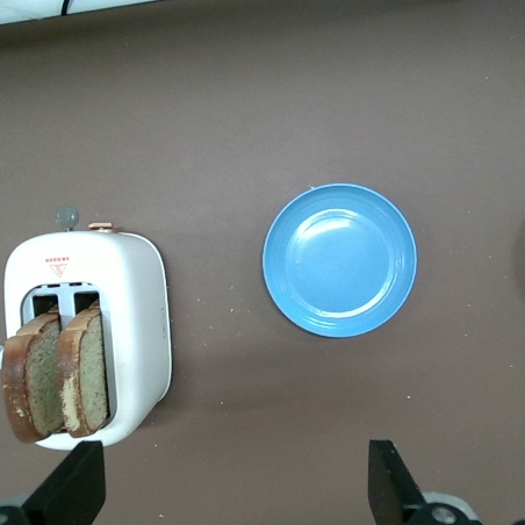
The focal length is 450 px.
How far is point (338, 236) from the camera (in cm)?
59.4
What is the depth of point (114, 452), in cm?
61.6
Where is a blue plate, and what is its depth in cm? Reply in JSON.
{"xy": [339, 260], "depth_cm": 59.7}
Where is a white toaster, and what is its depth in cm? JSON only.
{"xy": [141, 332], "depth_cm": 46.6}
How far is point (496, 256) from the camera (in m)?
0.606
